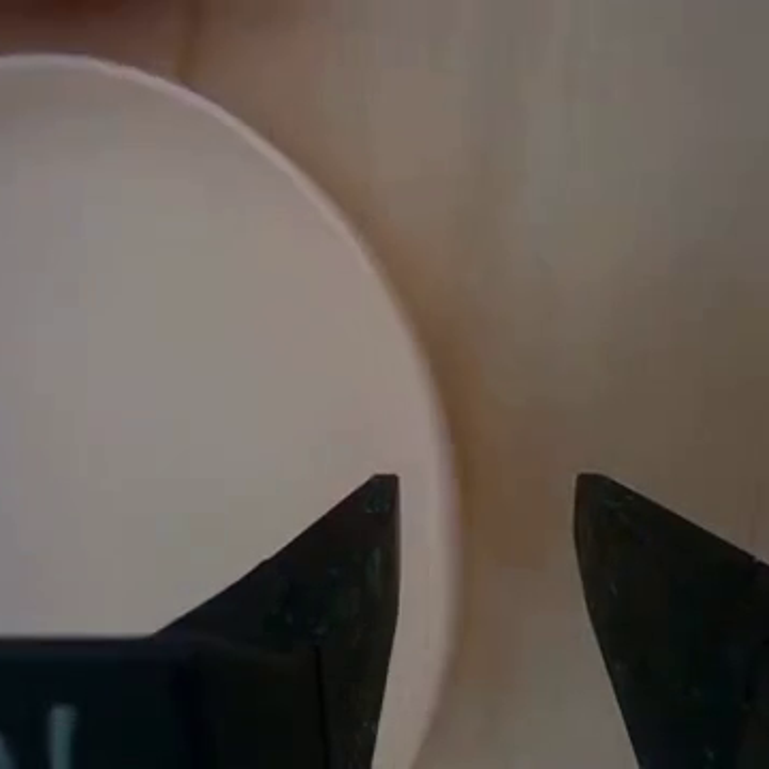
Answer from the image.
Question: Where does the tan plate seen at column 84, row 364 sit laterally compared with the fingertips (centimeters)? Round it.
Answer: 9cm to the left.

